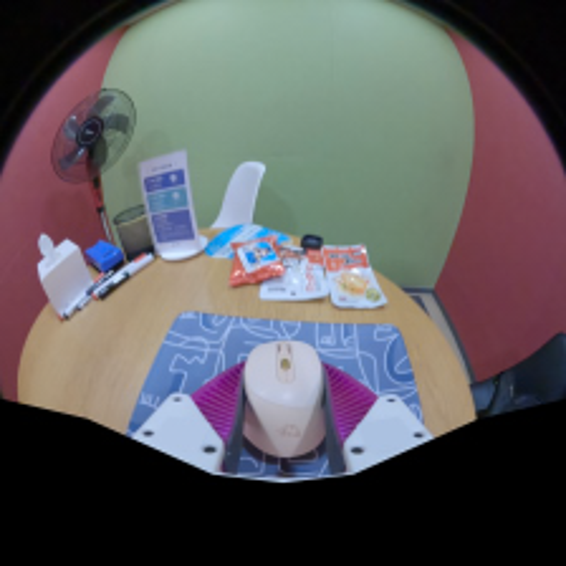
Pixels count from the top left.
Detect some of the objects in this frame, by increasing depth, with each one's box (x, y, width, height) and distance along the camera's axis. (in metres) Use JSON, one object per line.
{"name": "blue patterned mouse pad", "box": [126, 311, 296, 169], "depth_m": 0.242}
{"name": "white sign stand", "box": [139, 149, 68, 111], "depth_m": 0.316}
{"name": "blue whiteboard eraser", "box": [86, 240, 38, 33], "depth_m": 0.339}
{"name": "orange snack bag", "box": [230, 235, 56, 51], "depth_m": 0.348}
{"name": "white orange food pouch", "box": [323, 245, 64, 63], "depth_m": 0.356}
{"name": "whiteboard marker", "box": [93, 253, 61, 45], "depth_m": 0.371}
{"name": "white chair", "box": [212, 162, 53, 65], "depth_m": 0.791}

